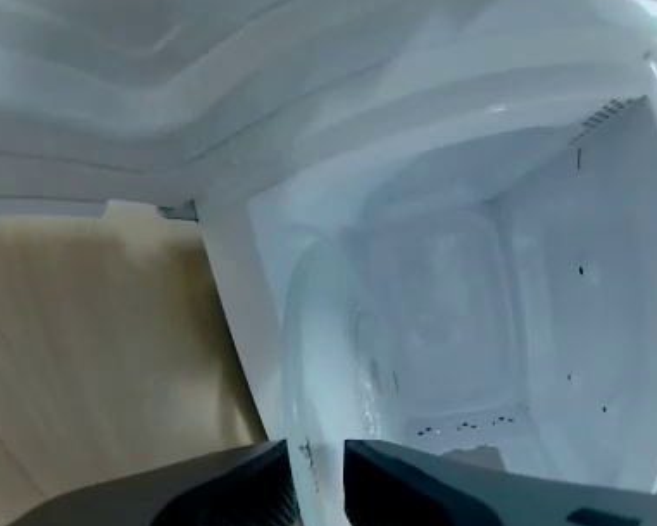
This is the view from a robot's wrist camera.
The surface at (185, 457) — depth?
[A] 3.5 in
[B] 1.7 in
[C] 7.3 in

A

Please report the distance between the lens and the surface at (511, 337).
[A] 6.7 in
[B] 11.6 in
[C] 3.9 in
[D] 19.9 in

B

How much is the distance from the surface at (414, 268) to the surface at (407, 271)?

0.4 in

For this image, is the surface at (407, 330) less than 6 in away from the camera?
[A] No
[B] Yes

A

